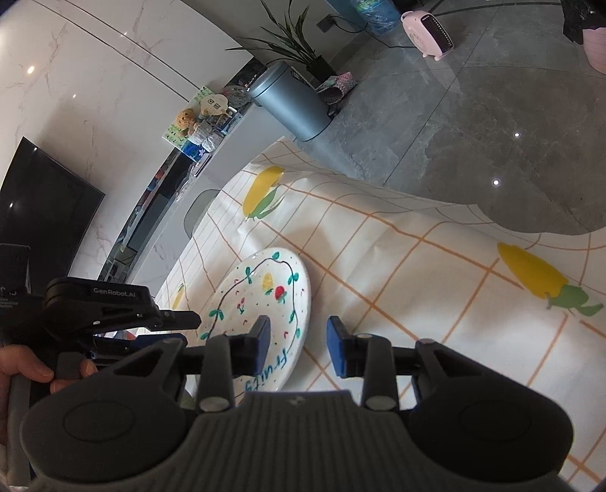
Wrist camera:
### Estimate the distance from the camera to the point at (191, 254). Give it in m. Answer in JSON.
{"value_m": 0.437}

### What depth does the camera see the point at (264, 97) at? Give it in m. Answer in JSON.
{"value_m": 1.156}

### Could you estimate how much farther the point at (176, 98) is from the camera than the point at (503, 135)? Give it in m. Answer in JSON.
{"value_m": 0.762}

### Hey, which is nearer the camera, the point at (182, 167) or the point at (263, 77)? Answer in JSON.
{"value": "point at (263, 77)"}

### Measure how far the point at (176, 98) and the point at (503, 135) are from each other. Give it in m. Answer in JSON.
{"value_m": 1.544}

### Camera-to-point at (147, 87) range? Give it in m. Answer in JSON.
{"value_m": 1.213}

